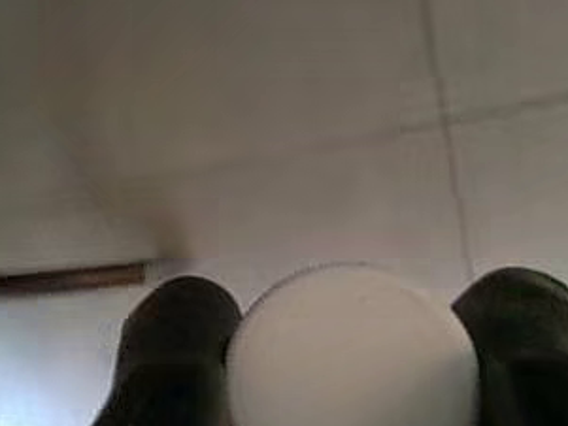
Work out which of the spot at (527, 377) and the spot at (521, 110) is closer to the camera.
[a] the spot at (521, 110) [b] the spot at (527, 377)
[b]
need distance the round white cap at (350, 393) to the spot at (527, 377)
1.8 cm
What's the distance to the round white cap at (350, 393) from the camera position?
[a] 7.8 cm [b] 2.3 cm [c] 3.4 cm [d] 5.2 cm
[a]
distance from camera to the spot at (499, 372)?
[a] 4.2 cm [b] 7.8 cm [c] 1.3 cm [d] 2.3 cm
[b]
